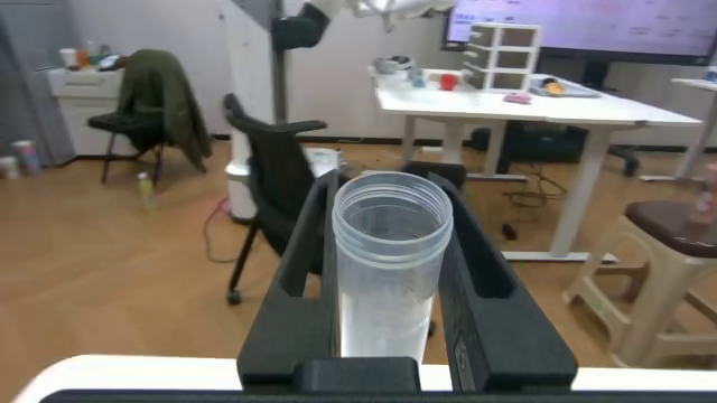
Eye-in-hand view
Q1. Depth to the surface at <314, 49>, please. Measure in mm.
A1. 2771 mm

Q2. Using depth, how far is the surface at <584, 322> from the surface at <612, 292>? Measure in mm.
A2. 260 mm

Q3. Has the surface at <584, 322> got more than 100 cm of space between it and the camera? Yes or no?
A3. Yes

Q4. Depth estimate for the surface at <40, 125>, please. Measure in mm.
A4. 2311 mm

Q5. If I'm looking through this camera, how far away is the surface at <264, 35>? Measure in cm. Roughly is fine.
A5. 153 cm

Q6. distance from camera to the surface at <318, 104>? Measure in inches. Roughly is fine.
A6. 118 in

